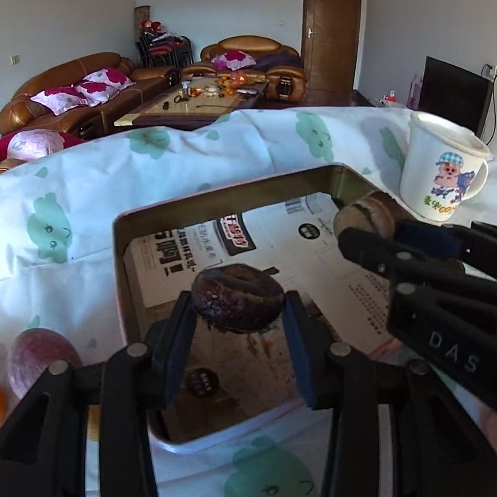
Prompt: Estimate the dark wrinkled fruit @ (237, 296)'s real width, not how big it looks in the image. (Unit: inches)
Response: 1.4 in.

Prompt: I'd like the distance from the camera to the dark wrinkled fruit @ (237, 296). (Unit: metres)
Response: 0.094 m.

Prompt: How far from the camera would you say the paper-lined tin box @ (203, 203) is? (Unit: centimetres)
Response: 19.8 cm.

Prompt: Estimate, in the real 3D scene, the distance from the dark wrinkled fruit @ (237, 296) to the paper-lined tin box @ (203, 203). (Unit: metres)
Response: 0.115 m.

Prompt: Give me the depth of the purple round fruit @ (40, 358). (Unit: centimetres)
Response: 9.7 cm.

